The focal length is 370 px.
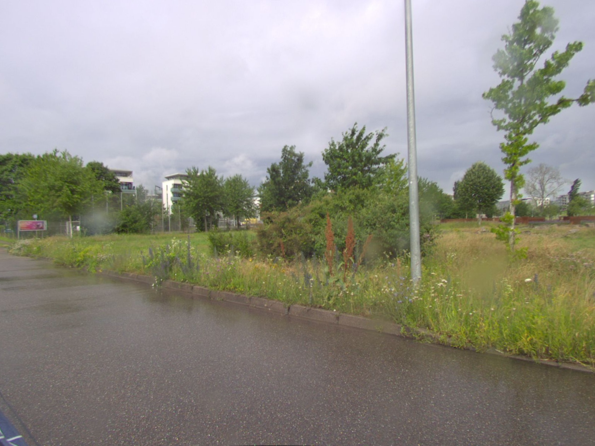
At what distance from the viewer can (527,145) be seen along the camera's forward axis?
24.3ft

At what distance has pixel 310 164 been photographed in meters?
38.6

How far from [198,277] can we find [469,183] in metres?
42.2

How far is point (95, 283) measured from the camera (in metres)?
12.7

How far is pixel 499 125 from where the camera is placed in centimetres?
814

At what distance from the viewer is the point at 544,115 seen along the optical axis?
7.50 m

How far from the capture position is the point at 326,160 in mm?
16953

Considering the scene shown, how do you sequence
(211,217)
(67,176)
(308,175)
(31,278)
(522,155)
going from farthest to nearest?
(211,217) → (308,175) → (67,176) → (31,278) → (522,155)

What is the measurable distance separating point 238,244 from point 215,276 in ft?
14.3

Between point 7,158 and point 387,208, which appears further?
point 7,158

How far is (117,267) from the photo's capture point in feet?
36.4

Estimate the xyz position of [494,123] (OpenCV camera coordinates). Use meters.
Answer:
(4.11, -2.03, 8.00)

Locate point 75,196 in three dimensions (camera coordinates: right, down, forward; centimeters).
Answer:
(-1914, -223, 3104)

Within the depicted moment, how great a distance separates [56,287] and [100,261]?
12.2 feet

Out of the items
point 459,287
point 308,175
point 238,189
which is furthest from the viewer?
point 238,189

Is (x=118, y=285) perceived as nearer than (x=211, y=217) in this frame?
Yes

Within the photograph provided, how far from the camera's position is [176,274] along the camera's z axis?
923 centimetres

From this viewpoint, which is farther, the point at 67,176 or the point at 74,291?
the point at 67,176

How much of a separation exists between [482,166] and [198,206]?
117 feet

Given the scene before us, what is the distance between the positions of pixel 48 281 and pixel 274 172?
29.3 meters

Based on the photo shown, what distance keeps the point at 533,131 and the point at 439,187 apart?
52648mm

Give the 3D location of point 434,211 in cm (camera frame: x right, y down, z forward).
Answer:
(311, -25, 860)

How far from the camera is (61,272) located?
49.0 ft
